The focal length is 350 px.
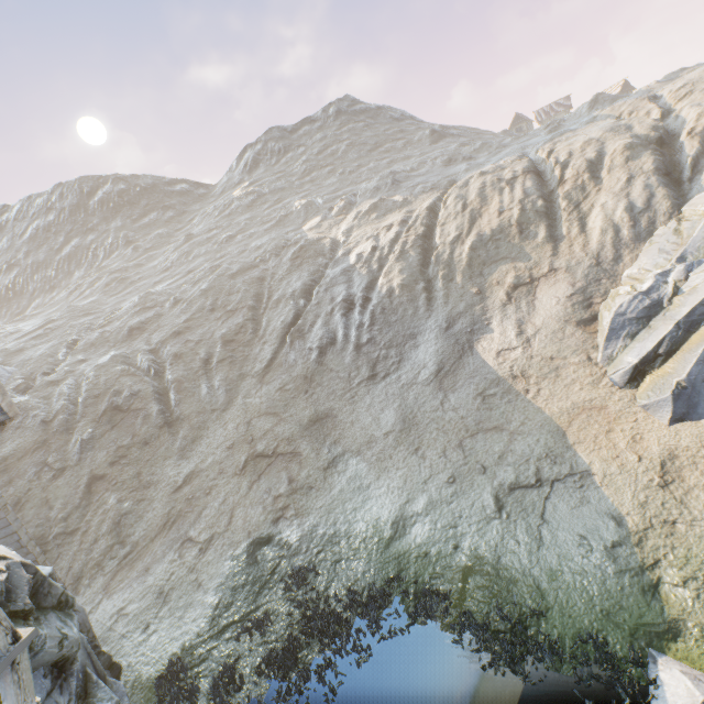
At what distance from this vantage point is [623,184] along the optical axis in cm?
2205

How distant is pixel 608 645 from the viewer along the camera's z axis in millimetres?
8094

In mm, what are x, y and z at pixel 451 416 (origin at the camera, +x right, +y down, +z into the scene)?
(4817, 3114, 17031)

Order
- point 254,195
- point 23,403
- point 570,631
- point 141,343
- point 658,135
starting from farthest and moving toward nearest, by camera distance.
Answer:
point 254,195
point 141,343
point 23,403
point 658,135
point 570,631

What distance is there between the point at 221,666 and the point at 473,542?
28.8ft

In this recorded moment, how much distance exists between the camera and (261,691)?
10070 mm

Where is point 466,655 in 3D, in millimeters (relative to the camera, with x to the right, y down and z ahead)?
(2949, 7775, 9031)

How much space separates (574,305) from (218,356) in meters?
24.7

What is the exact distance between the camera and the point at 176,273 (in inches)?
2052

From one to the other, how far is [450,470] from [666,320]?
34.8ft

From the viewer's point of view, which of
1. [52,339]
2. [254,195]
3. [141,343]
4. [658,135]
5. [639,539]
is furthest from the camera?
[254,195]

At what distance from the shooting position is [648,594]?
28.2 ft

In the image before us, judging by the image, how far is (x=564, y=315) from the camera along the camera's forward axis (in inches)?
723

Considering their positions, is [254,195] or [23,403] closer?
[23,403]

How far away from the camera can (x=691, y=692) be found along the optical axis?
22.0 feet

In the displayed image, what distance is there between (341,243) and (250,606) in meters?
35.3

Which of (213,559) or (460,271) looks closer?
(213,559)

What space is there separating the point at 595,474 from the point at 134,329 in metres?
39.8

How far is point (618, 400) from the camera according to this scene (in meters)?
13.6

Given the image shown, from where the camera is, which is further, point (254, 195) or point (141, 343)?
point (254, 195)

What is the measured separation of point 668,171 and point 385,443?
24.3m

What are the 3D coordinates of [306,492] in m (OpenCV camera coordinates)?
(-2.13, 6.53, 16.39)

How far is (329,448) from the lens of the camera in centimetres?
1869
